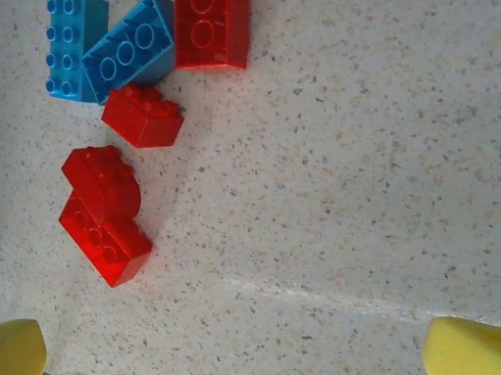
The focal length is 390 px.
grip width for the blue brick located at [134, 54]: 4 centimetres
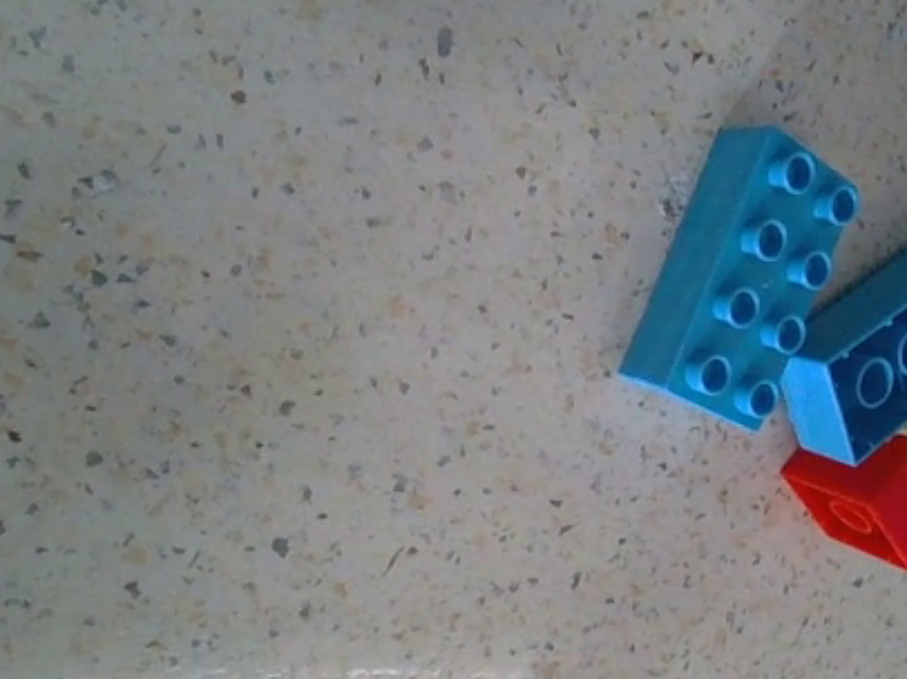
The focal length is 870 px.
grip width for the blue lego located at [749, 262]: 4 centimetres
